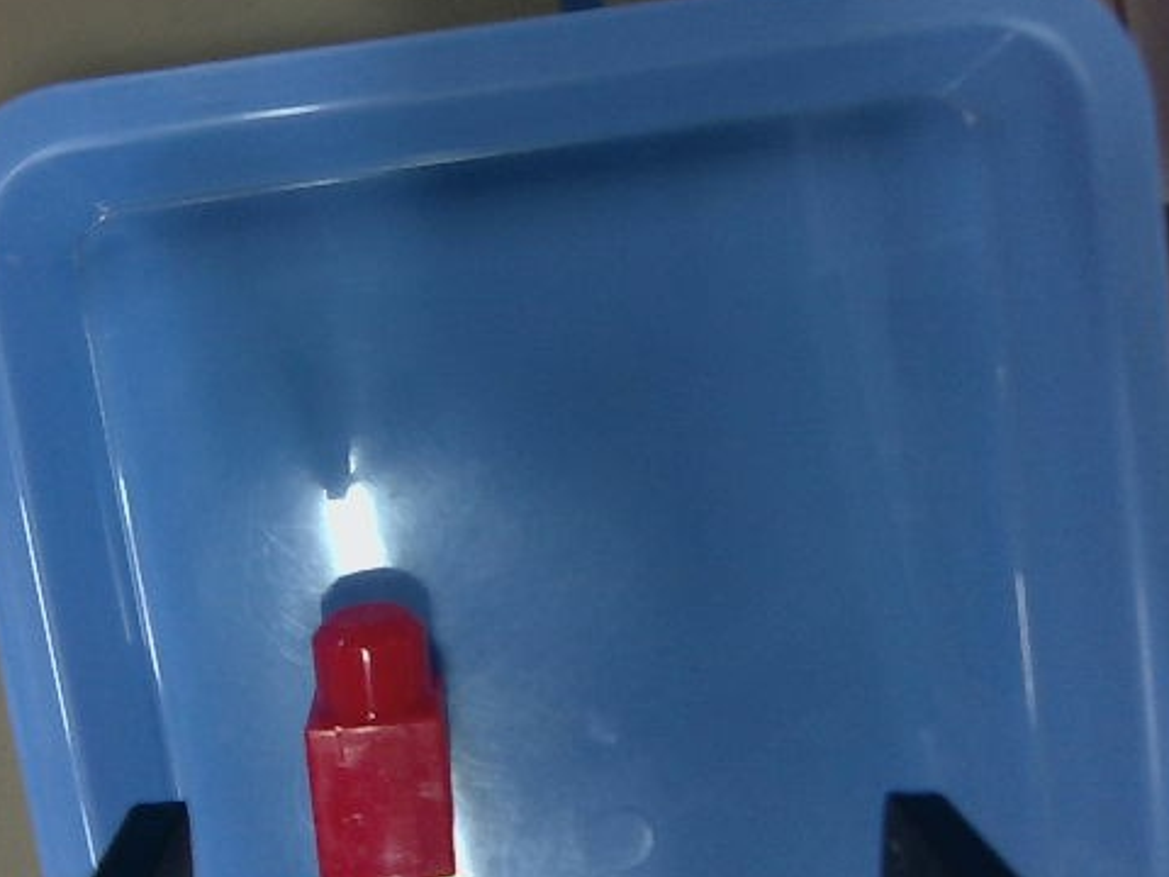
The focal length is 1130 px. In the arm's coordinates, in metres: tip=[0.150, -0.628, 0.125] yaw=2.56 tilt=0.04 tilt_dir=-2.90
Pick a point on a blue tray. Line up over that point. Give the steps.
Blue tray: at (719, 337)
Going straight down, the gripper lands at: (483, 611)
Offset right in the image: about 0.057 m
Offset up in the image: about 0.066 m
Image right, in the arm's axes = (cos(yaw), sin(yaw)) = (cos(2.56), sin(2.56)) = (-0.836, 0.549)
Image up, in the arm's axes = (-sin(yaw), cos(yaw)) = (-0.549, -0.836)
Move = offset right * image right + offset up * image up = 0.057 * (-0.836, 0.549) + 0.066 * (-0.549, -0.836) = (-0.084, -0.024) m
Goal = tip + move = (0.150, -0.628) + (-0.084, -0.024) = (0.066, -0.652) m
Length of the move = sqrt((-0.084)^2 + (-0.024)^2) = 0.087 m
Lined up already (within 0.02 m)? 0.087 >= 0.02, so no
